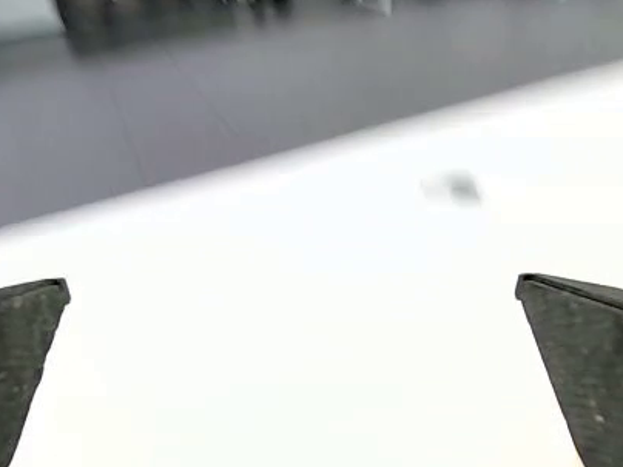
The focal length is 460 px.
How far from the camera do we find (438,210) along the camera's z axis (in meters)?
0.467

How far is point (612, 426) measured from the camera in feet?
0.222

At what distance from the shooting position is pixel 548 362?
8.7 cm

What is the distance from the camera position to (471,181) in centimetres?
51.3

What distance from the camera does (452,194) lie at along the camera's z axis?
49.3 centimetres

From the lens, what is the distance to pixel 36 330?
89mm

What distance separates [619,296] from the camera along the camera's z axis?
0.232 ft
